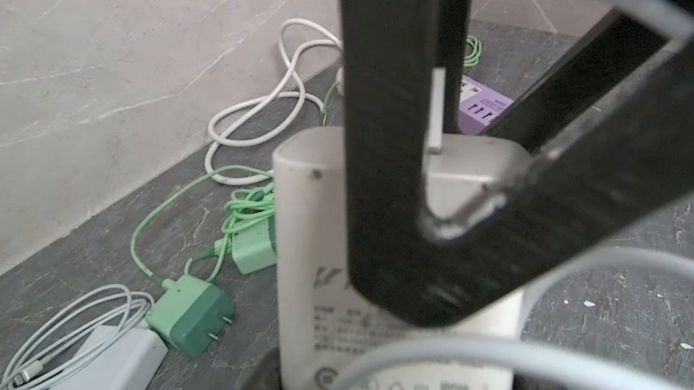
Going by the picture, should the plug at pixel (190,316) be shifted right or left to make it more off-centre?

left

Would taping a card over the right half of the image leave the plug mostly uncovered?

yes

